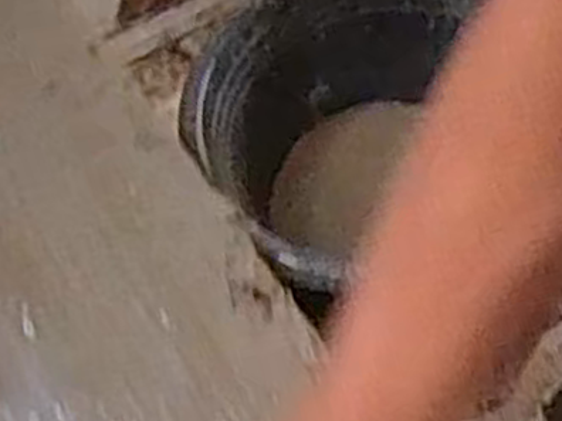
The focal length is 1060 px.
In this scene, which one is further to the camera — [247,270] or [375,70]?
[375,70]

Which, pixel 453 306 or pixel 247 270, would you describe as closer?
pixel 453 306

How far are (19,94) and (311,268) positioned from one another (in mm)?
214

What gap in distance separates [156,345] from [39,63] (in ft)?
0.700

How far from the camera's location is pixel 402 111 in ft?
3.041

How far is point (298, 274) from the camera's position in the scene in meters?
0.692

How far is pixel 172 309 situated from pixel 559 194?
0.309 meters

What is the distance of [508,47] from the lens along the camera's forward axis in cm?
36.6

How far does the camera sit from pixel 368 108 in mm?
917

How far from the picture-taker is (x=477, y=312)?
0.368 meters

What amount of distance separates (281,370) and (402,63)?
0.383 metres

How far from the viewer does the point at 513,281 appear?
365 mm

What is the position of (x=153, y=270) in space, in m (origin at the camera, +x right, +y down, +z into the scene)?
(-0.073, 0.035, 0.633)

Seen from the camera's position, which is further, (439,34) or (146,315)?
(439,34)

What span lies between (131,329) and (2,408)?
0.265 ft

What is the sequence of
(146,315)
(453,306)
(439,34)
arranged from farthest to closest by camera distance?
(439,34) → (146,315) → (453,306)

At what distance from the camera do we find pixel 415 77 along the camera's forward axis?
35.69 inches

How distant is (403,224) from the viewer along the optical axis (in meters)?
0.382

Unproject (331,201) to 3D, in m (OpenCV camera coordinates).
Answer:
(0.047, -0.008, 0.956)

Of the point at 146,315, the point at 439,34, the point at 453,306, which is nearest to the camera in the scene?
the point at 453,306

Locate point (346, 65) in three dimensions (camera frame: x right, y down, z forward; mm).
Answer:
(56, -121, 886)

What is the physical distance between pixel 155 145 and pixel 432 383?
347 millimetres

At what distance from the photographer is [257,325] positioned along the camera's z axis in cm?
61.7
